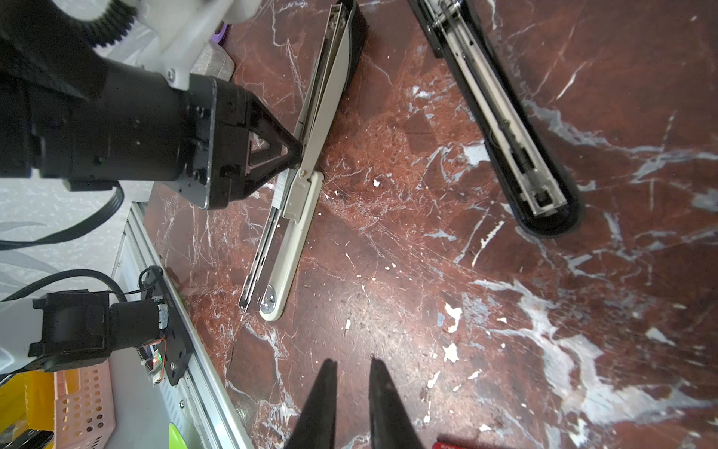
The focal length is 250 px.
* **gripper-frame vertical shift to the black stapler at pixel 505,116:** Up by 3 in.
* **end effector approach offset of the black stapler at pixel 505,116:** 3 in.
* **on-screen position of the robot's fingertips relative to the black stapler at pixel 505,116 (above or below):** Below.
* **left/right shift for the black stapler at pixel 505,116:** Right by 3 in.
